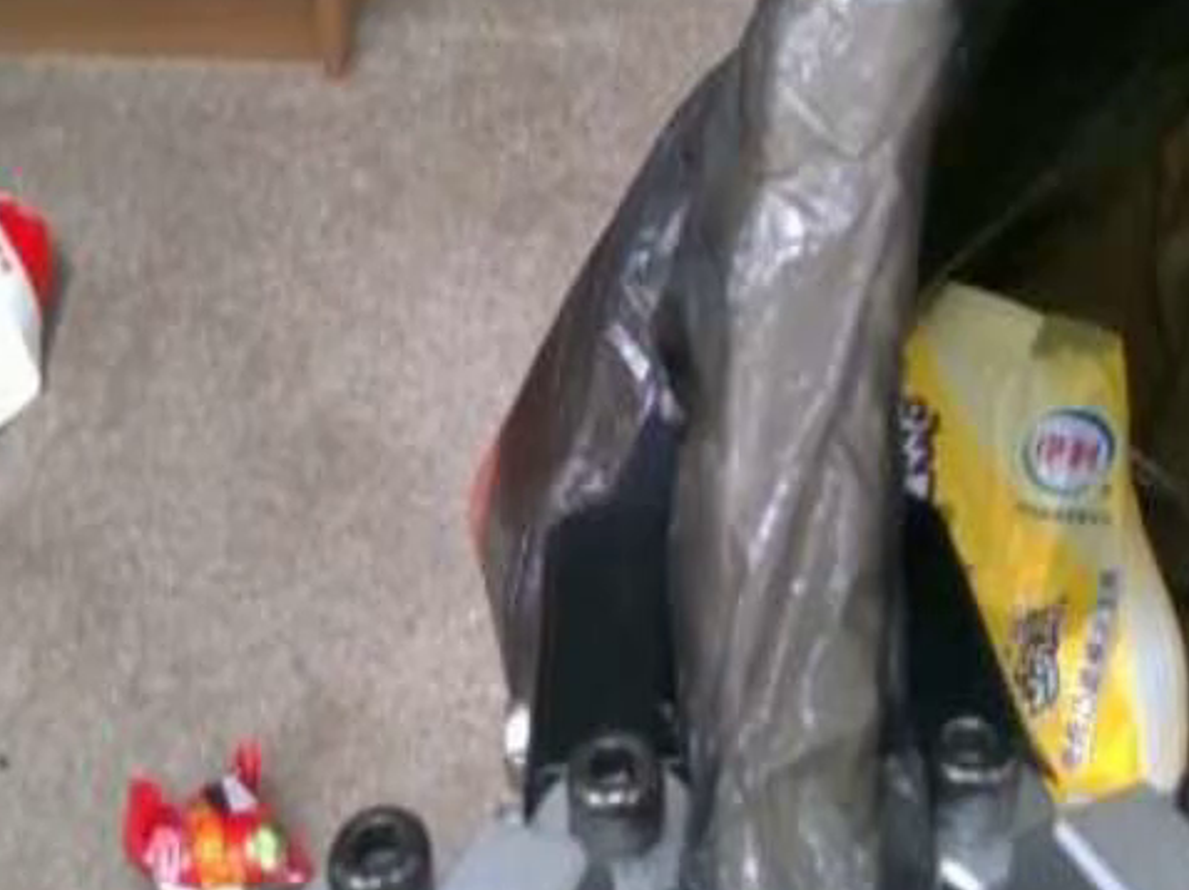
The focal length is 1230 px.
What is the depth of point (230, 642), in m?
0.493
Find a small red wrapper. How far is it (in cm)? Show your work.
Location: (212, 834)
Edge pixels: (127, 859), (275, 814)
Size in pixels = sqrt((275 - 127)^2 + (859 - 814)^2) = 155 px
Real size: about 5.3 cm
Distance from the camera = focal length * real size / size in pixels = 1230 * 5.3 / 155 = 42.1 cm
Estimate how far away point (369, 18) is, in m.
0.774
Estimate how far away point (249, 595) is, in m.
0.507
